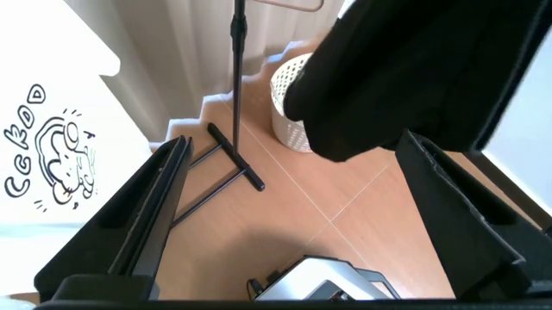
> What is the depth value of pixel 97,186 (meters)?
0.586 meters.
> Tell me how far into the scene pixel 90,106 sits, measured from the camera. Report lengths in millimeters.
554 millimeters.
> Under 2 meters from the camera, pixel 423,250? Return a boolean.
True
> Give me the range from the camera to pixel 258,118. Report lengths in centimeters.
138.4 centimeters.
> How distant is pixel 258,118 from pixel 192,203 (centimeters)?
50.8 centimeters.
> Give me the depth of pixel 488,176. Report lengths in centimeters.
141.4 centimeters.
